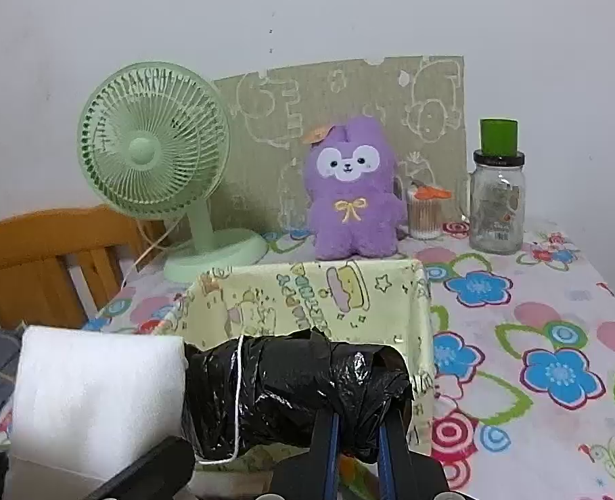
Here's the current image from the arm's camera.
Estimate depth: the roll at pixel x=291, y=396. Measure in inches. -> Approximately 5 in
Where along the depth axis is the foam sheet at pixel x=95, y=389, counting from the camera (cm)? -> Approximately 13 cm
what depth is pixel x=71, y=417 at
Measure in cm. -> Approximately 12 cm
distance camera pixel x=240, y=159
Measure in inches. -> Approximately 28 in
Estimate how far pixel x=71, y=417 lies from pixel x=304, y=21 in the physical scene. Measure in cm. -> Approximately 65 cm
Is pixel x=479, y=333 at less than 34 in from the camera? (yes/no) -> Yes
